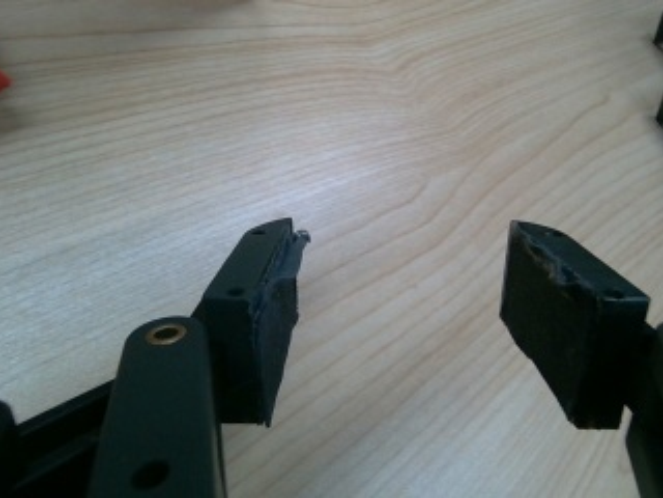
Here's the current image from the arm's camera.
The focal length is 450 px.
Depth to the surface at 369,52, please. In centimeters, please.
About 18.3 cm
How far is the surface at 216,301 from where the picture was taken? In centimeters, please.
About 7.4 cm
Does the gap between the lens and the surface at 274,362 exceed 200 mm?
No
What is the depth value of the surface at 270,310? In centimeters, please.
About 8.0 cm
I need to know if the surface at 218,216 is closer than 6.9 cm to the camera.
No
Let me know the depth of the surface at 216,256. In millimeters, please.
About 131 mm
